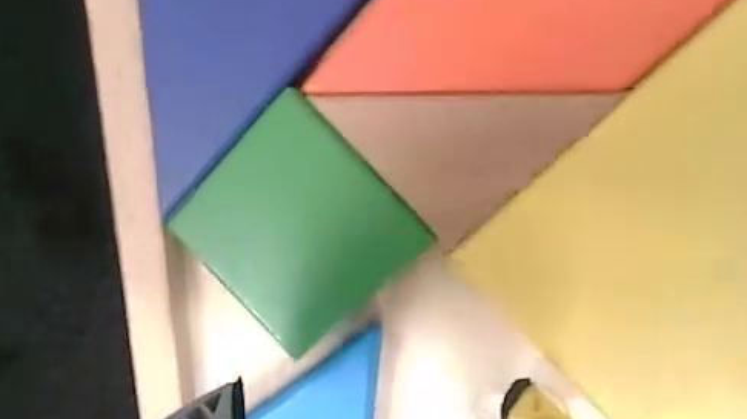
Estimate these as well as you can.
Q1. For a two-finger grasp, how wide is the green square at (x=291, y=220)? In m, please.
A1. 0.04 m.

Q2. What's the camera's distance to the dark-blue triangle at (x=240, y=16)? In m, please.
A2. 0.12 m.

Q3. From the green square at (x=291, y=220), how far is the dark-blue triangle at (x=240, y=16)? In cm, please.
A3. 4 cm.

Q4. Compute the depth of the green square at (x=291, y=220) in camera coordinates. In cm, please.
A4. 13 cm.

